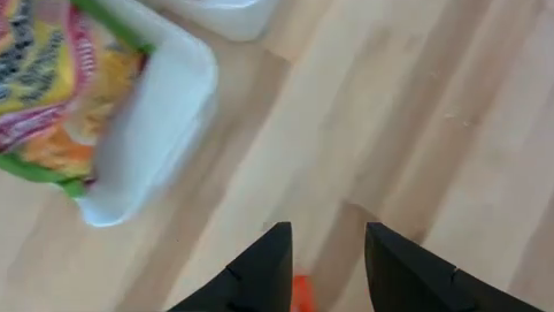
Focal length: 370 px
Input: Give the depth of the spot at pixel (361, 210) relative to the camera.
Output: 32 centimeters
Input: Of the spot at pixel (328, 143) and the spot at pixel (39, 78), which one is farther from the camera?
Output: the spot at pixel (328, 143)
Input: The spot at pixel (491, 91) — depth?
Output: 34 centimeters
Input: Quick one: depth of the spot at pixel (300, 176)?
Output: 33 centimeters
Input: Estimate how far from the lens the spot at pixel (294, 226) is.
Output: 32 centimeters
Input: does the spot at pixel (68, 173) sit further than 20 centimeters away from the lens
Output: yes
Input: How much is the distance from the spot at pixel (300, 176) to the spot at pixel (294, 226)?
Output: 4 centimeters
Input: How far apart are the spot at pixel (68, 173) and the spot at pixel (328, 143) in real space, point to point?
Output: 20 centimeters
